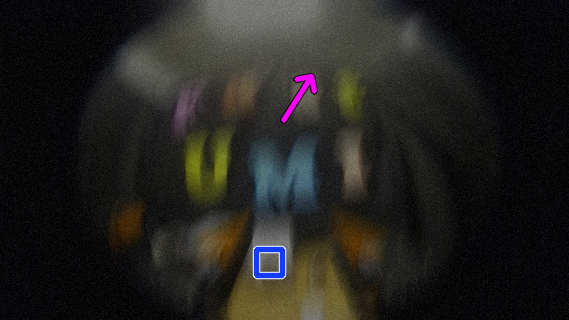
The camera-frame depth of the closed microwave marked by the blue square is 30.0 centimetres.
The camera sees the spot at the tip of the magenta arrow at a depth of 77.2 centimetres.
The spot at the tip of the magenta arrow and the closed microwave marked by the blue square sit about 109.6 centimetres from each other.
